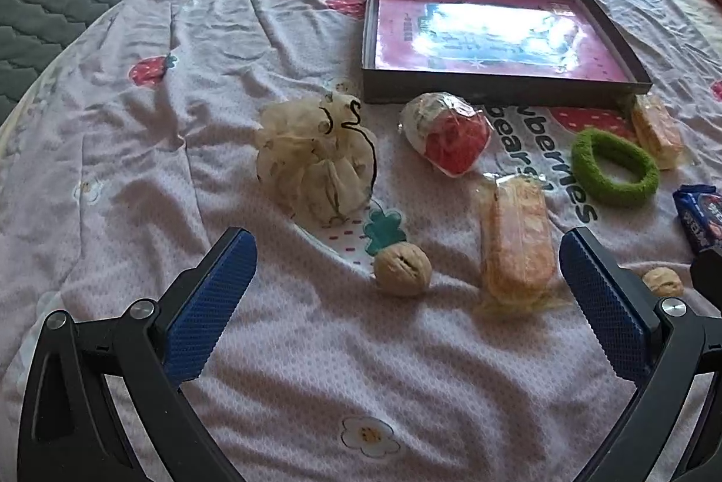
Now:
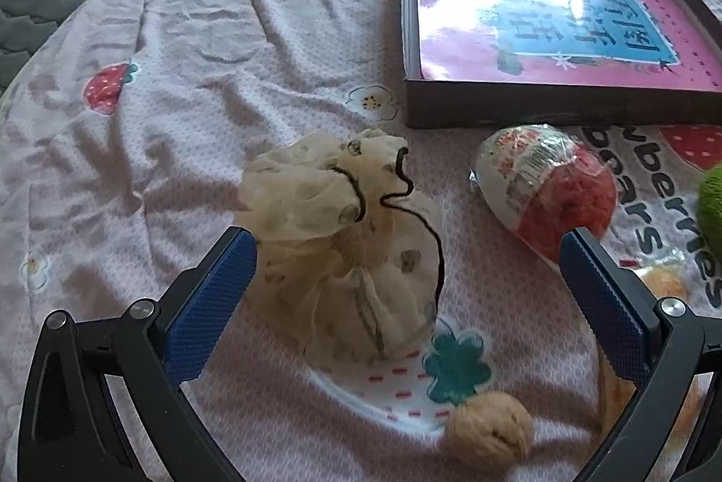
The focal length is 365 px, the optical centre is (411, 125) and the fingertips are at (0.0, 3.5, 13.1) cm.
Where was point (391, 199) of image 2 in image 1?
[348, 125]
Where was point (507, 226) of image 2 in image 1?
[419, 152]
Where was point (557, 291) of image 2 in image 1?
[453, 193]
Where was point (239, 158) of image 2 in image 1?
[255, 115]
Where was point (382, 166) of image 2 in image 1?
[343, 105]
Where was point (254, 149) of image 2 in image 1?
[265, 108]
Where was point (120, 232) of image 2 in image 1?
[167, 159]
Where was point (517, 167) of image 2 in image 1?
[422, 112]
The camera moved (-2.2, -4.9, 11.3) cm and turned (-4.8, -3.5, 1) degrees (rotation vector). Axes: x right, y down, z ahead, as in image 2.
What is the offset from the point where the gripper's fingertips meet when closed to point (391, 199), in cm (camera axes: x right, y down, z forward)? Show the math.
In image 1: (348, 125)
Lens distortion: small
Corrected for the turn = (348, 125) rotated by (4.8, 3.5, -1) degrees = (370, 95)
Shift in y = 95 - 199 = -104 px
Pixels from centre = 95 - 125 = -30 px
Depth = (focal length × move down - pixels from centre × move ahead) / shift = (365 × (-4.9) - (-30) × 11.3) / (-104) = (-1788.5 - (-339)) / (-104) = -1449.5 / (-104) = 13.9 cm
Right of the camera = (x - centre x) × depth / focal length = (391 - 411) × 13.9 / 365 = -0.8 cm
Down from the camera = (y - centre y) × depth / focal length = (199 - 125) × 13.9 / 365 = 2.8 cm
From the fingertips = (right, down, depth) - fingertips = (-0.8, 2.8, 13.9) - (0.0, 3.5, 13.1) = (-0.8, -0.7, 0.8) cm
Between the fingers? maybe
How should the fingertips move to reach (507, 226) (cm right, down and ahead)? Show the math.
In image 1: (419, 152)
Lens distortion: small
Corrected for the turn = (419, 152) rotated by (4.8, 3.5, -1) degrees = (442, 121)
Shift in y = 121 - 226 = -105 px
Pixels from centre = 121 - 125 = -4 px
Depth = (focal length × move down - pixels from centre × move ahead) / shift = (365 × (-4.9) - (-4) × 11.3) / (-105) = (-1788.5 - (-45.2)) / (-105) = -1743.3 / (-105) = 16.6 cm
Right of the camera ≈ 4.6 cm
Down from the camera ≈ 4.9 cm
From the fingertips = (right, down, depth) - fingertips = (4.6, 4.9, 16.6) - (0.0, 3.5, 13.1) = (4.6, 1.4, 3.5) cm
Between the fingers? no
